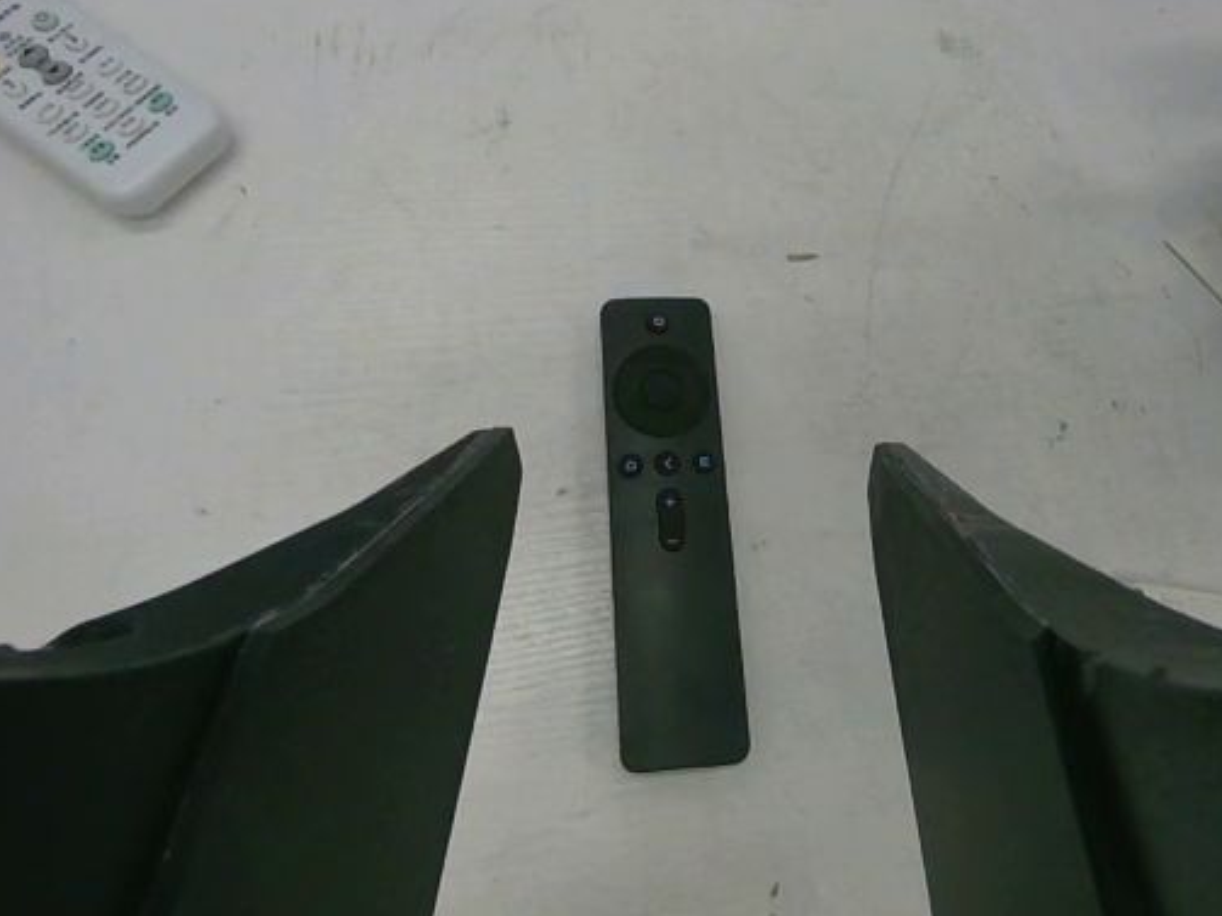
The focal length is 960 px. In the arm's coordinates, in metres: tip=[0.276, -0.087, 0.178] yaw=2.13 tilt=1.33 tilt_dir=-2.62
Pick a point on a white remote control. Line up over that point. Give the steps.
White remote control: pixel (37, 69)
Spot straight below the gripper: (630, 618)
Offset right in the image ≈ -0.211 m
Offset up in the image ≈ 0.168 m
Image right, in the arm's axes = (cos(yaw), sin(yaw)) = (cos(2.13), sin(2.13)) = (-0.531, 0.848)
Image up, in the arm's axes = (-sin(yaw), cos(yaw)) = (-0.848, -0.531)
Move = offset right × image right + offset up × image up = -0.211 × (-0.531, 0.848) + 0.168 × (-0.848, -0.531) = (-0.030, -0.268) m
New position = tip + move = (0.276, -0.087) + (-0.030, -0.268) = (0.246, -0.355) m
Distance to move = √((-0.030)² + (-0.268)²) = 0.270 m
Lined up already (within 0.02 m)? 0.270 ≥ 0.02, so no
